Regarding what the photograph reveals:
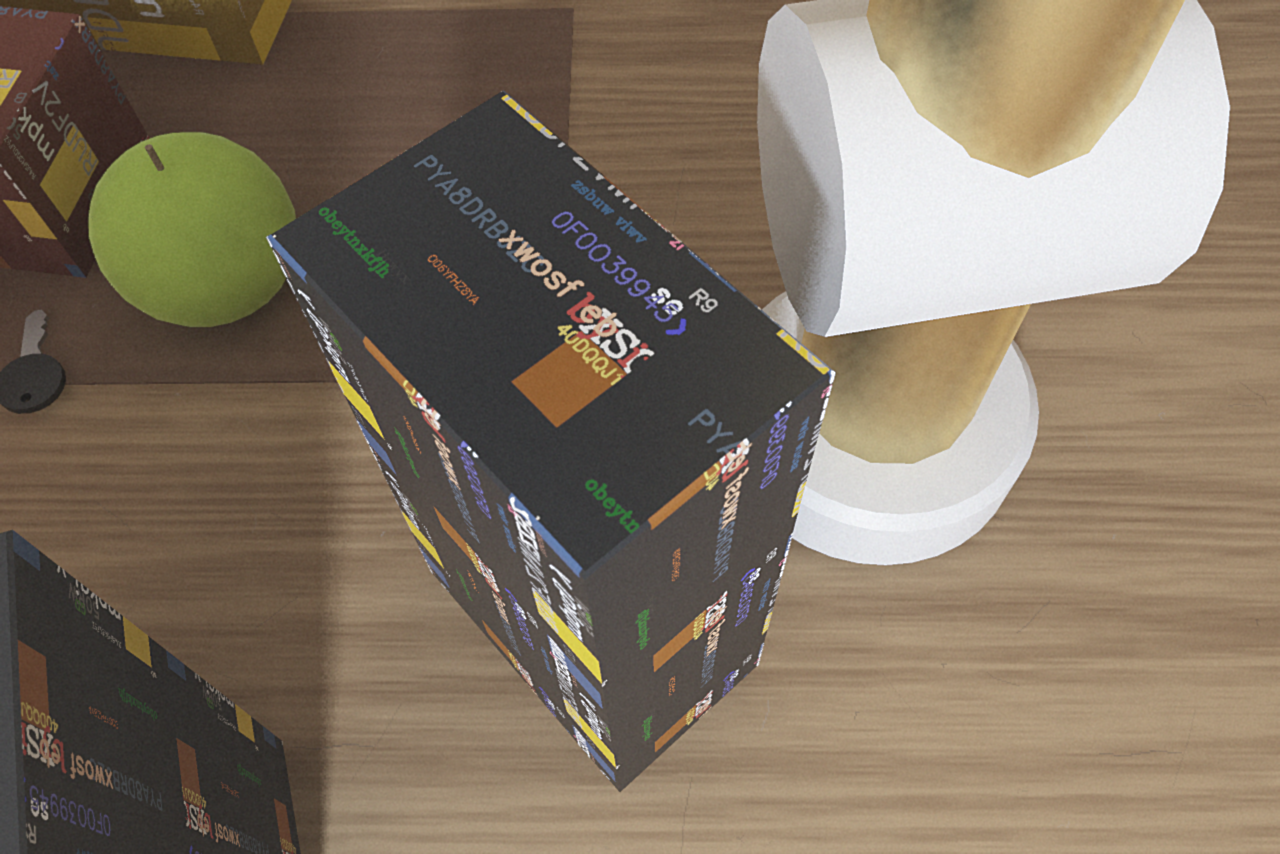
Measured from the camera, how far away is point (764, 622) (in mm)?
306

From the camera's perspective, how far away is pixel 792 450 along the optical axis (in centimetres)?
20.8

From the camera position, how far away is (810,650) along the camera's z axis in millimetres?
349

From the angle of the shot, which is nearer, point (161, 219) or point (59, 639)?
point (59, 639)

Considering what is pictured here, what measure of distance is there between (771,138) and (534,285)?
10.4 cm

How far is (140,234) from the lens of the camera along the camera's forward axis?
362 mm

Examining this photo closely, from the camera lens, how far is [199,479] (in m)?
0.383

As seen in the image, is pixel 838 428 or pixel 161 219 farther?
pixel 161 219

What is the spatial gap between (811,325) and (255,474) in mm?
217

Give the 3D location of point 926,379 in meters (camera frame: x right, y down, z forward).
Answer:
(0.079, -0.013, 0.299)

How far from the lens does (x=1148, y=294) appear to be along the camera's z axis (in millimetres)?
416

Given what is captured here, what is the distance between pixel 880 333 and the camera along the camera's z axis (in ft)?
0.943

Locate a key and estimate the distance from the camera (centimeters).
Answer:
(32,372), 40.1 centimeters

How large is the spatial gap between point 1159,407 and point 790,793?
0.196 metres

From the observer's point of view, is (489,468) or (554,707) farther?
(554,707)

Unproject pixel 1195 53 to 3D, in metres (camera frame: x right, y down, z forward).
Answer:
(0.117, -0.079, 0.228)

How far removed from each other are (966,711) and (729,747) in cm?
7.5

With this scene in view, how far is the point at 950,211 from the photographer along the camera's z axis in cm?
22.9
